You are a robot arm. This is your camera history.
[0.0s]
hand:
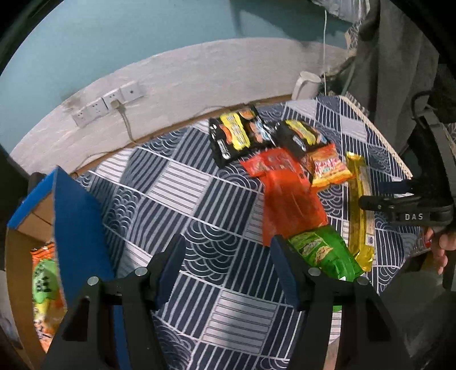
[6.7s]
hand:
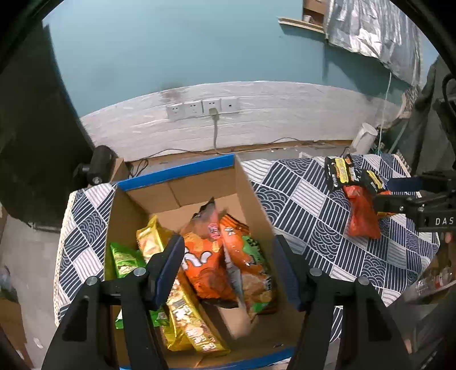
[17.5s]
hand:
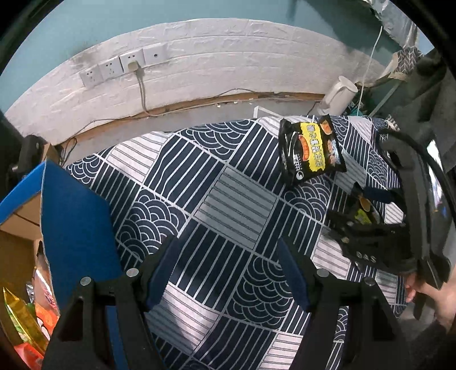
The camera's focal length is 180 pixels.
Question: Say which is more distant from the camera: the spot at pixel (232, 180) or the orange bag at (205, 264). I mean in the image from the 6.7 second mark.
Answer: The spot at pixel (232, 180)

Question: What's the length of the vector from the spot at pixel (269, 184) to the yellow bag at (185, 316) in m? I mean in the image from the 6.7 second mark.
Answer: Roughly 0.296 m

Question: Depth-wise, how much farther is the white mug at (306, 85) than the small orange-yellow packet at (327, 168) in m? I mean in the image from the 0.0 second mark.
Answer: Roughly 0.465 m

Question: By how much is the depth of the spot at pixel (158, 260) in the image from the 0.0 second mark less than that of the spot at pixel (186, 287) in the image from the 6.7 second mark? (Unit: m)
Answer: 0.120 m

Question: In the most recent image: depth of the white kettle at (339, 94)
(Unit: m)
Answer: Roughly 0.608 m

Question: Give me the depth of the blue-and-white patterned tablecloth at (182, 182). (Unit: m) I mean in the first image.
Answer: Roughly 0.255 m

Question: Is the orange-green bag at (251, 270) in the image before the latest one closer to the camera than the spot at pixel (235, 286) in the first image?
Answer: No

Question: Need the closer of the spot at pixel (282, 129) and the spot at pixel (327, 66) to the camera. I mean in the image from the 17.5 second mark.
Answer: The spot at pixel (282, 129)

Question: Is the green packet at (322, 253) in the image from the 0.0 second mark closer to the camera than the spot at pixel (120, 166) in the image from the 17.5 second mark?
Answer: Yes

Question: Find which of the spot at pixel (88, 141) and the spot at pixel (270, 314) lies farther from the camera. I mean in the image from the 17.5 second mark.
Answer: The spot at pixel (88, 141)

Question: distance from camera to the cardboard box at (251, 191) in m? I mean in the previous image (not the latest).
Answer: Roughly 0.250 m

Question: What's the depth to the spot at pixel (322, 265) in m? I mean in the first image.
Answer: Roughly 0.156 m

